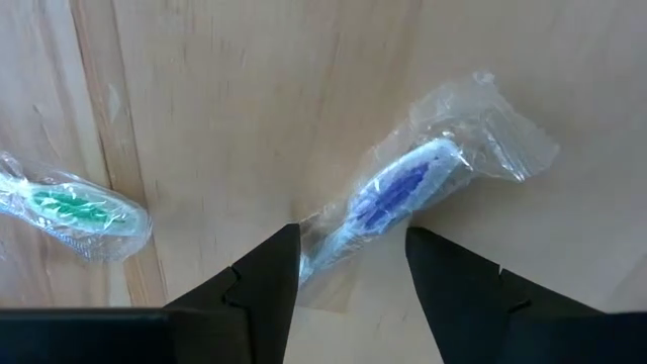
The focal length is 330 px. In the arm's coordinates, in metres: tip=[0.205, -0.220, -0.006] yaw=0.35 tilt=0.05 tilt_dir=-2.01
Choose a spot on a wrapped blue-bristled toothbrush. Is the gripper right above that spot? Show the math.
Wrapped blue-bristled toothbrush: at (394, 192)
Where the gripper would land: (355, 241)
Gap right in the picture ≈ 0.009 m
Gap up in the picture ≈ 0.022 m
Picture right, in the arm's axes = (cos(yaw), sin(yaw)) = (cos(0.35), sin(0.35)) = (0.939, 0.343)
Picture up, in the arm's axes = (-sin(yaw), cos(yaw)) = (-0.343, 0.939)
Move = gap right * picture right + gap up * picture up = 0.009 * (0.939, 0.343) + 0.022 * (-0.343, 0.939) = (0.001, 0.024) m
Target = tip + move = (0.205, -0.220) + (0.001, 0.024) = (0.206, -0.196) m
Distance to move = sqrt(0.001^2 + 0.024^2) = 0.024 m
Lined up (within 0.02 m)? 0.024 >= 0.02, so no
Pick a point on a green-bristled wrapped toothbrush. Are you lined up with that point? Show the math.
Green-bristled wrapped toothbrush: at (71, 207)
Where the gripper would land: (355, 241)
Gap right in the picture ≈ -0.093 m
Gap up in the picture ≈ 0.013 m
Picture right, in the arm's axes = (cos(yaw), sin(yaw)) = (cos(0.35), sin(0.35)) = (0.939, 0.343)
Picture up, in the arm's axes = (-sin(yaw), cos(yaw)) = (-0.343, 0.939)
Move = gap right * picture right + gap up * picture up = -0.093 * (0.939, 0.343) + 0.013 * (-0.343, 0.939) = (-0.092, -0.020) m
Target = tip + move = (0.205, -0.220) + (-0.092, -0.020) = (0.113, -0.240) m
Distance to move = sqrt((-0.092)^2 + (-0.020)^2) = 0.094 m
Lined up (within 0.02 m)? 0.094 >= 0.02, so no
